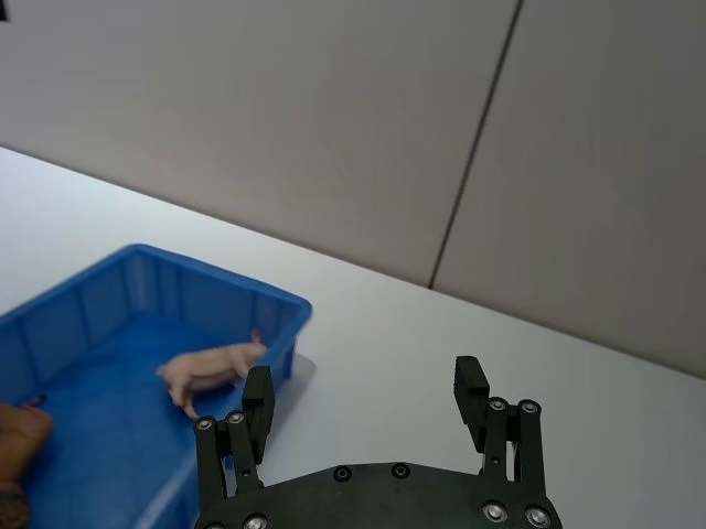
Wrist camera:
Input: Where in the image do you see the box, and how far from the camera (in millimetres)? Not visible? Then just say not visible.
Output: x=77, y=310, 331mm
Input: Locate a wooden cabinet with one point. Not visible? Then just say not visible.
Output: not visible
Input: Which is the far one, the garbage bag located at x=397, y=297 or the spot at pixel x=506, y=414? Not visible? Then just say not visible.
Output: not visible
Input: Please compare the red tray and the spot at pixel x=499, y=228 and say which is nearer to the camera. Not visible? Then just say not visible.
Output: not visible
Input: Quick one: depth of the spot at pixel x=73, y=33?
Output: 539mm
